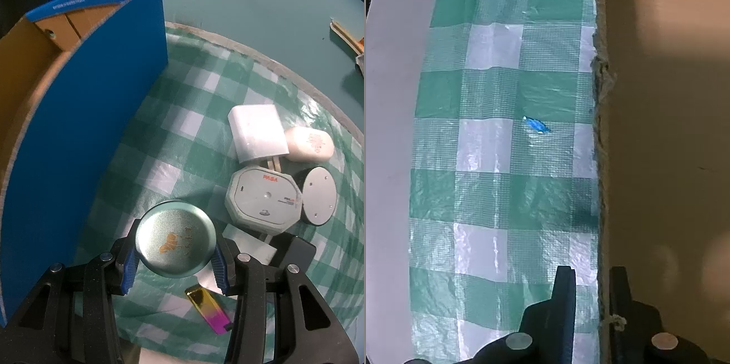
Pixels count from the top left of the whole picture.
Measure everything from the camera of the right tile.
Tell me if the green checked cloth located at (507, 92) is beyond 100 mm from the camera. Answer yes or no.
Yes

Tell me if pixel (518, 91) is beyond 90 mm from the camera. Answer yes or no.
Yes

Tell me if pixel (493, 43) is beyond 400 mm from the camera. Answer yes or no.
No

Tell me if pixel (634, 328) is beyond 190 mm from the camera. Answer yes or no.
No

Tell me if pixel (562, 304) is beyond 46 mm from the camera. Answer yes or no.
Yes

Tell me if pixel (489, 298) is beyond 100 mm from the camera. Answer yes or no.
Yes

